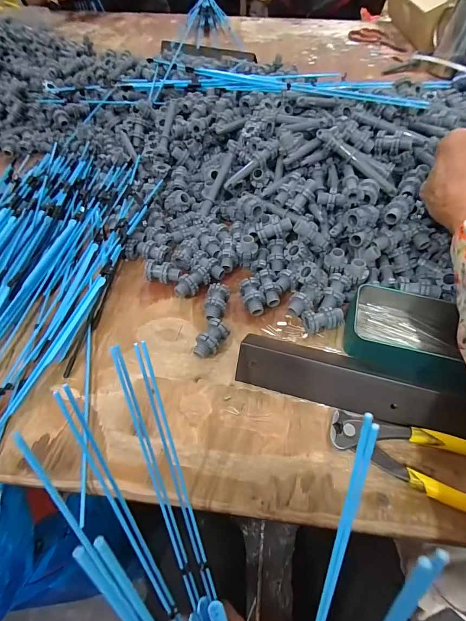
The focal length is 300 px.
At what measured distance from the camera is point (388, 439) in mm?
249

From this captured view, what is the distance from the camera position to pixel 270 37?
32.56 inches

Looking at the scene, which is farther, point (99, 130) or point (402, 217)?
point (99, 130)

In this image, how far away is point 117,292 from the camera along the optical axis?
33.7cm

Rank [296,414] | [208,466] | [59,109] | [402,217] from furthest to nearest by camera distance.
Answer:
[59,109], [402,217], [296,414], [208,466]

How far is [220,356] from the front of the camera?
0.29 meters

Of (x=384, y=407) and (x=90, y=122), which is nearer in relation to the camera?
(x=384, y=407)

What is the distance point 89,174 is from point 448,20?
77.6cm

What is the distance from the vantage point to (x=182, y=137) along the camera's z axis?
43.0 cm

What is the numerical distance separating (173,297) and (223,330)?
3.19 inches

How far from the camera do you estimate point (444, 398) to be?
24.5cm

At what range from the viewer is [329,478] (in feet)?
0.77

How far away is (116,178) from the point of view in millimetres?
415

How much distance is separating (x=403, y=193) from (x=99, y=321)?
1.163 ft

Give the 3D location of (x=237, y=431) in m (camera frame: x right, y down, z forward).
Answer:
(0.004, 0.103, 0.258)

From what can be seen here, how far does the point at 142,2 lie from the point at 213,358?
4.618ft

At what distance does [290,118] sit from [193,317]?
292 mm

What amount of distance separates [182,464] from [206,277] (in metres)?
0.18

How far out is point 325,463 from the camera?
241 mm

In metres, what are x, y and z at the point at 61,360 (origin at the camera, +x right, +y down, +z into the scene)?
(-0.161, 0.047, 0.285)

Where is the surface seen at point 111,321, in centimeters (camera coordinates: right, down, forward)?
(-12.5, 1.1, 31.4)

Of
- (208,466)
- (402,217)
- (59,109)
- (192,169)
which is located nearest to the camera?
(208,466)
